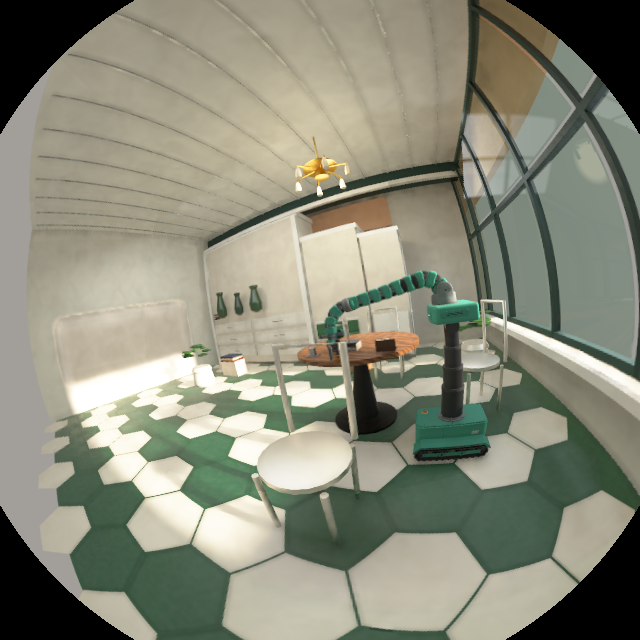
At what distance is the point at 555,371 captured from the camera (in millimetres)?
1195

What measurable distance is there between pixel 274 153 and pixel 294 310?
2836 mm

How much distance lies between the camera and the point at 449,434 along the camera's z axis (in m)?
1.16

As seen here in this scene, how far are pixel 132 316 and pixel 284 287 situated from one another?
336.5 cm

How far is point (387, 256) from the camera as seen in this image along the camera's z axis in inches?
135.85

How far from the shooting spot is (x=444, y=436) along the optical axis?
117.8 centimetres

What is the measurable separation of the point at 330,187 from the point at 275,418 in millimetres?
4164

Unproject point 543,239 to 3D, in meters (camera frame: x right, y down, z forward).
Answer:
(1.783, -0.642, 1.047)

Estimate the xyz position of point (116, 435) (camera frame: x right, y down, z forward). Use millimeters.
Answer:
(-2488, 1412, 1641)

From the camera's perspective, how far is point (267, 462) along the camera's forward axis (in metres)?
0.83

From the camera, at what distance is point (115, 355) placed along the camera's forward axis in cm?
304.1

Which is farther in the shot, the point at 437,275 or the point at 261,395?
the point at 261,395

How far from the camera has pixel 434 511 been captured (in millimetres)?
738

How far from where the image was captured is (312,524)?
827 millimetres

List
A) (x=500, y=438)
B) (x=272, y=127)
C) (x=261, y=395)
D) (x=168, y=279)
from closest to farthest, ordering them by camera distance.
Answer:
(x=500, y=438) < (x=272, y=127) < (x=261, y=395) < (x=168, y=279)

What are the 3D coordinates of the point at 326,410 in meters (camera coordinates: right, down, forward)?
(0.069, 0.967, 2.248)

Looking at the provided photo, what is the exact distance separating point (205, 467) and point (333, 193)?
466.6cm

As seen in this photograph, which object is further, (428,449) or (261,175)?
(261,175)

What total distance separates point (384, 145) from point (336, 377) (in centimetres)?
370.4

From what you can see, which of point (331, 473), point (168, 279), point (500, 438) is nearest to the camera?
point (331, 473)

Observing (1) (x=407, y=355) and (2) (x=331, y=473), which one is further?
(1) (x=407, y=355)

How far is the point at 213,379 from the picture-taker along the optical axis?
12.252 feet

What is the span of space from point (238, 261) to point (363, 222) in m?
2.92
